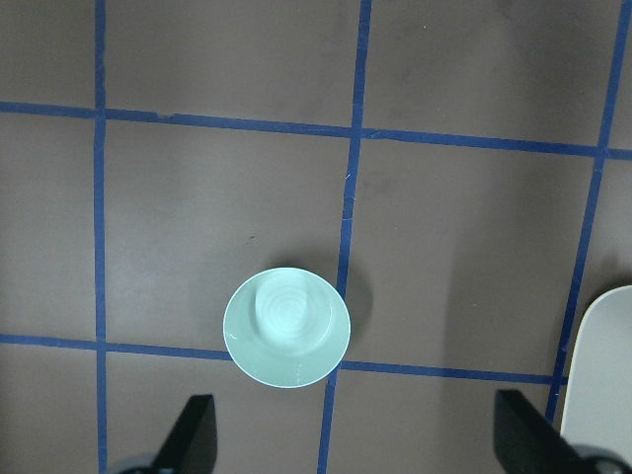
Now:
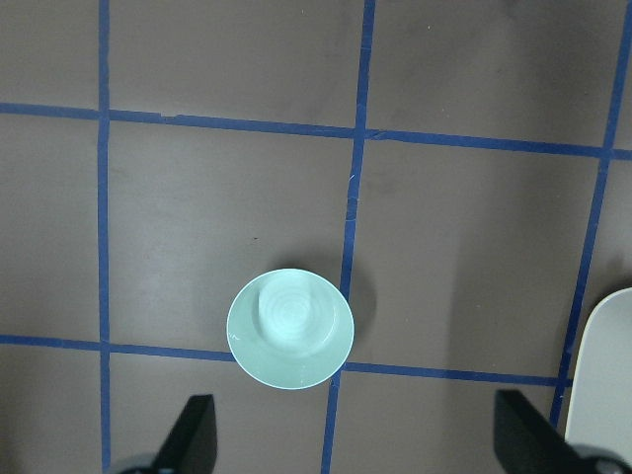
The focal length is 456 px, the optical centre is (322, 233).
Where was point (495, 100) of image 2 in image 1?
[490, 99]
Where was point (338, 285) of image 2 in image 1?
[334, 284]
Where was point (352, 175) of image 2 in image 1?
[348, 174]
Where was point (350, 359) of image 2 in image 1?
[346, 358]
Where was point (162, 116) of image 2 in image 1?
[158, 115]
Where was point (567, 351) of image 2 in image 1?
[562, 349]
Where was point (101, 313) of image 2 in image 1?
[97, 312]
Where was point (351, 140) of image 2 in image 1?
[347, 139]
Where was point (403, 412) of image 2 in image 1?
[399, 410]
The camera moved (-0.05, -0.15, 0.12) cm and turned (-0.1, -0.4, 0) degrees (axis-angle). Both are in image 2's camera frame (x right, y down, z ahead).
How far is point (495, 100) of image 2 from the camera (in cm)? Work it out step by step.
Match in image 1: (490, 99)
Lens distortion: small
Without the rotation = (490, 99) rotated by (0.1, 0.4, 0) degrees = (494, 98)
Disparity in y = 98 - 100 = -2 px, too small to triangulate
Depth by eye ≈ 42.8 cm
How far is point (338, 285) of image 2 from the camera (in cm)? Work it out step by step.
Match in image 1: (334, 284)
Lens distortion: small
Without the rotation = (334, 284) rotated by (0.1, 0.4, 0) degrees = (337, 283)
Disparity in y = 283 - 285 = -2 px, too small to triangulate
Depth by eye ≈ 46.4 cm
